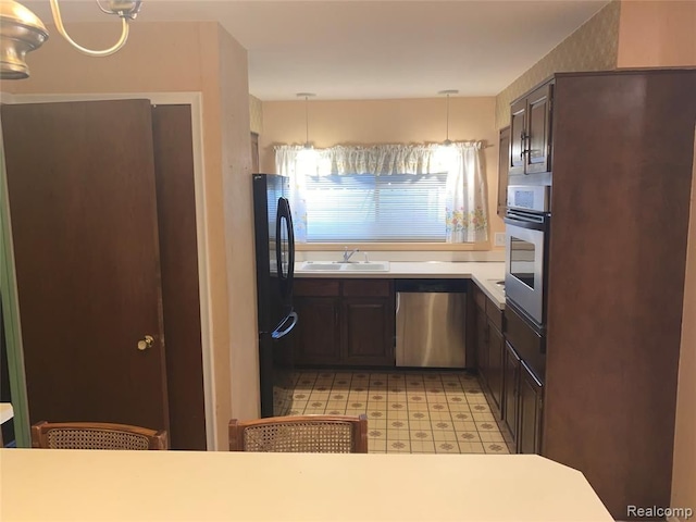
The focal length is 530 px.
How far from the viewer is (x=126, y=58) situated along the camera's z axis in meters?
2.44

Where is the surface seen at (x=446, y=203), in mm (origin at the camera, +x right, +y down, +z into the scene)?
(878, -509, 4715)

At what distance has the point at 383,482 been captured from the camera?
118 cm

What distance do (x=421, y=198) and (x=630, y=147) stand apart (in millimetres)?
2744

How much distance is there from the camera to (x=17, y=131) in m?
2.31

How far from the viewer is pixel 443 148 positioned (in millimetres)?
4645

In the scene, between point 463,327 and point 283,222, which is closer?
point 283,222

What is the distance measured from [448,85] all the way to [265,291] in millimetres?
2192

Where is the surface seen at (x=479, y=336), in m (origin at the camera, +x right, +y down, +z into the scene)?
(0.99, 0.57, 4.00)

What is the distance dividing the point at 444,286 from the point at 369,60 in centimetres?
183

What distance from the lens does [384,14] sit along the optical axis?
2.34 m

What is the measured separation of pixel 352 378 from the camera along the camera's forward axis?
4.29m

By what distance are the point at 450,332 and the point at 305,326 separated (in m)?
1.17

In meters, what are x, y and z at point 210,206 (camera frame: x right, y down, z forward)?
(-0.65, -0.26, 2.49)

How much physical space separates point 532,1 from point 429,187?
2.62 metres

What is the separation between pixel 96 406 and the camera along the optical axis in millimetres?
2523

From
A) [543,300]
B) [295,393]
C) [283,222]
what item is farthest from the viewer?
[295,393]

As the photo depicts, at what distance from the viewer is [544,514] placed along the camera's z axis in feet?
3.50

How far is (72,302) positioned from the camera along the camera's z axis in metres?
2.44

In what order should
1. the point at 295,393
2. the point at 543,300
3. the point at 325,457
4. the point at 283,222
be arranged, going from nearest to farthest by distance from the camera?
the point at 325,457
the point at 543,300
the point at 283,222
the point at 295,393

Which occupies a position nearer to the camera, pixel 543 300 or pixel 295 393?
pixel 543 300

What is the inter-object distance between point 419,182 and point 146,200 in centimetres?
294
